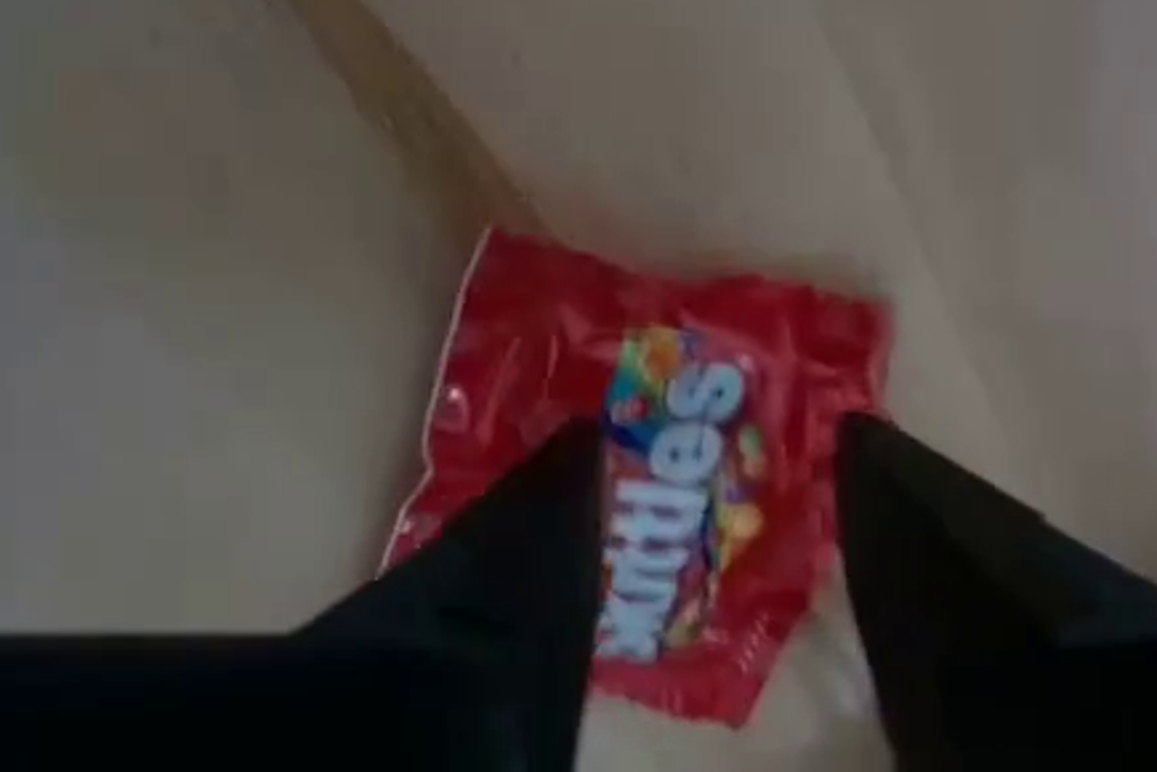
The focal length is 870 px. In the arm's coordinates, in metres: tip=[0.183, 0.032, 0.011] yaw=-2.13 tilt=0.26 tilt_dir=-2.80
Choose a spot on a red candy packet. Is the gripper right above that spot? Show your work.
Red candy packet: pixel (714, 368)
Going straight down, the gripper lands at: (679, 388)
Gap right in the image ≈ 0.006 m
Gap up in the image ≈ 0.002 m
Image right, in the arm's axes = (cos(yaw), sin(yaw)) = (cos(-2.13), sin(-2.13)) = (-0.531, -0.848)
Image up, in the arm's axes = (-sin(yaw), cos(yaw)) = (0.848, -0.531)
Move = gap right × image right + gap up × image up = 0.006 × (-0.531, -0.848) + 0.002 × (0.848, -0.531) = (-0.001, -0.006) m
Target = tip + move = (0.183, 0.032) + (-0.001, -0.006) = (0.182, 0.026) m
Distance to move = √((-0.001)² + (-0.006)²) = 0.006 m
Lined up (within 0.02 m)? 0.006 < 0.02, so yes
